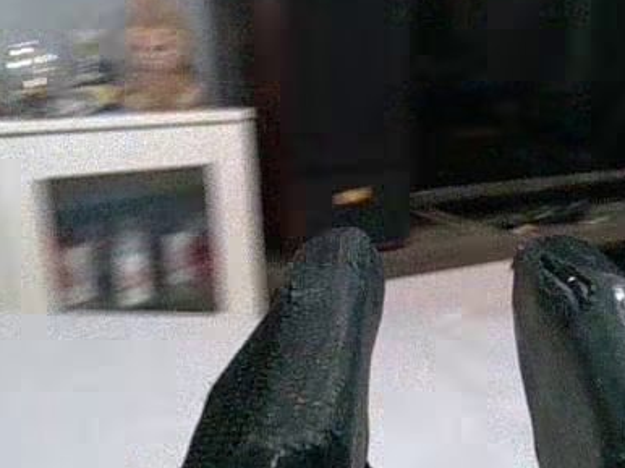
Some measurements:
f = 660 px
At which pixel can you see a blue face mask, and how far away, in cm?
I don't see a blue face mask.
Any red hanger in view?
Nope
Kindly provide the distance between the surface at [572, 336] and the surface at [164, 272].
~106.7 centimetres
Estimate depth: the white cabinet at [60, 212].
~102.2 centimetres
